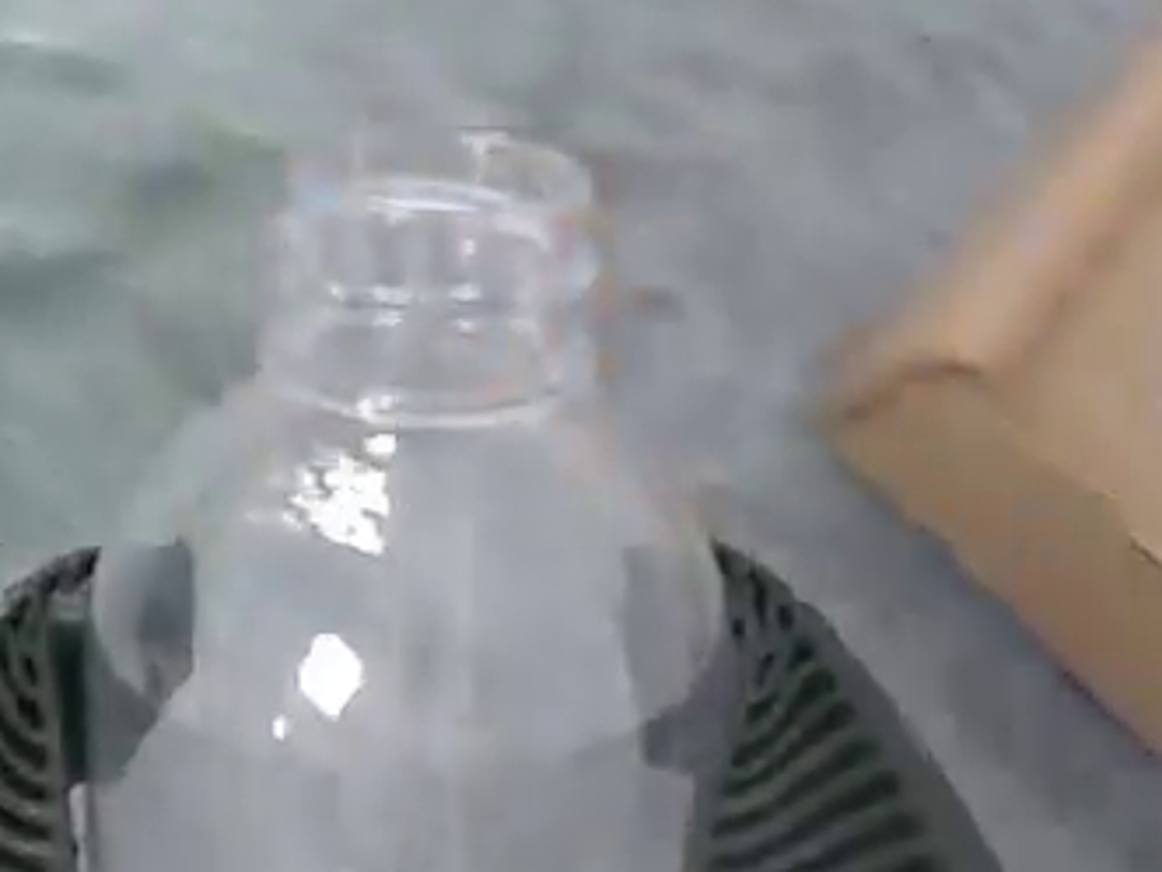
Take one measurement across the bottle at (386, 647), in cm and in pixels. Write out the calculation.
True size ≈ 4.6 cm
Edges: (92, 647), (722, 647)
Size in pixels = 722 − 92 = 630 px
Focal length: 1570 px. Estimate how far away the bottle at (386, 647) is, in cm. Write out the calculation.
Distance from the camera = focal length × true size / size in pixels = 1570 × 4.6 / 630 = 11.5 cm
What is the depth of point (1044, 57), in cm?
27.2
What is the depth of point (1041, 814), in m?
0.239
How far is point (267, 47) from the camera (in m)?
0.255
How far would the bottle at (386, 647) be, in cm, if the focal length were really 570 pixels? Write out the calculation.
Distance from the camera = focal length × true size / size in pixels = 570 × 4.6 / 630 = 4.2 cm
